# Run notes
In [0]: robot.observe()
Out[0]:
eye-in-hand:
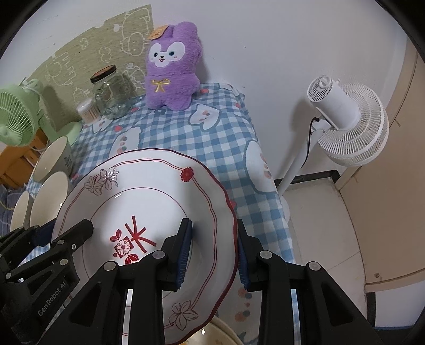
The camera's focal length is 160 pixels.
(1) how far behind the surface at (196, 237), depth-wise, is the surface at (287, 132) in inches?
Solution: The camera's distance to the surface at (287, 132) is greater than its distance to the surface at (196, 237) by 20 inches.
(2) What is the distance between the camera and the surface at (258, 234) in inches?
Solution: In camera coordinates, the surface at (258, 234) has a depth of 8 inches.
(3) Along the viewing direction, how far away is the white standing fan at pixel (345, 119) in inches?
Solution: The z-distance from the camera to the white standing fan at pixel (345, 119) is 12 inches.
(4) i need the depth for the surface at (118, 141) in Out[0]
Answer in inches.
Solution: The distance between the lens and the surface at (118, 141) in Out[0] is 12 inches.
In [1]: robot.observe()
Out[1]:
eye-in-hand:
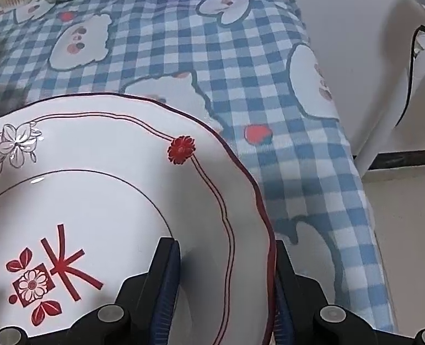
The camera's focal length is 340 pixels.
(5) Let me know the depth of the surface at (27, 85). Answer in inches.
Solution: The camera sees the surface at (27, 85) at a depth of 13 inches.
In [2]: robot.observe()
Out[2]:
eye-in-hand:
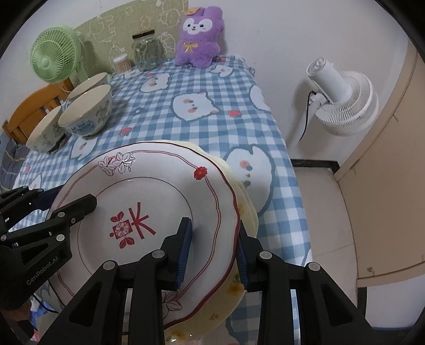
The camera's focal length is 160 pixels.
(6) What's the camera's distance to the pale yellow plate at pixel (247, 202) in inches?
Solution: In this image, the depth of the pale yellow plate at pixel (247, 202) is roughly 5 inches.
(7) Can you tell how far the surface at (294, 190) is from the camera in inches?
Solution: The surface at (294, 190) has a depth from the camera of 7 inches.
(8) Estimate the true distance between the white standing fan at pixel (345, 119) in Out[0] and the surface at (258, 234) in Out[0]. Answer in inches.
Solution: Taking depth into account, the white standing fan at pixel (345, 119) in Out[0] and the surface at (258, 234) in Out[0] are 16 inches apart.
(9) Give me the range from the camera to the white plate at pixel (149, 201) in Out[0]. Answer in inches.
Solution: The distance between the lens and the white plate at pixel (149, 201) in Out[0] is 6 inches.
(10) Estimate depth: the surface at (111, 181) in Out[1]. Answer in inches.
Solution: The camera's distance to the surface at (111, 181) in Out[1] comes out to 6 inches.
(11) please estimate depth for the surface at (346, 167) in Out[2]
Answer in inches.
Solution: The z-distance from the camera to the surface at (346, 167) in Out[2] is 35 inches.
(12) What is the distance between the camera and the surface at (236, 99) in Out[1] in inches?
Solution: Measured from the camera, the surface at (236, 99) in Out[1] is 12 inches away.
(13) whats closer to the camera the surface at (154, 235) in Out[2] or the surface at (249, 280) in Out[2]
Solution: Between the surface at (154, 235) in Out[2] and the surface at (249, 280) in Out[2], the one closer to the camera is the surface at (249, 280) in Out[2].
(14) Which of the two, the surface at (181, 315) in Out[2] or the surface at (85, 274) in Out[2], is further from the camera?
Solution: Ranking the surface at (181, 315) in Out[2] and the surface at (85, 274) in Out[2] by depth, the farther comes out as the surface at (85, 274) in Out[2].
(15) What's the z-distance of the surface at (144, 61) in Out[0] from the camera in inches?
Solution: Measured from the camera, the surface at (144, 61) in Out[0] is 13 inches away.
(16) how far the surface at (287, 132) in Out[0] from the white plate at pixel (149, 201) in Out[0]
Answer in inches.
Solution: The white plate at pixel (149, 201) in Out[0] lies at a distance from the surface at (287, 132) in Out[0] of about 26 inches.
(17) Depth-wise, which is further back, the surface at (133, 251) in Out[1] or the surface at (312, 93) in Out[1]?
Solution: Looking at the surface at (133, 251) in Out[1] and the surface at (312, 93) in Out[1], the one further back is the surface at (312, 93) in Out[1].
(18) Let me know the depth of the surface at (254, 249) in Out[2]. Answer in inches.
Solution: The distance from the camera to the surface at (254, 249) in Out[2] is 3 inches.
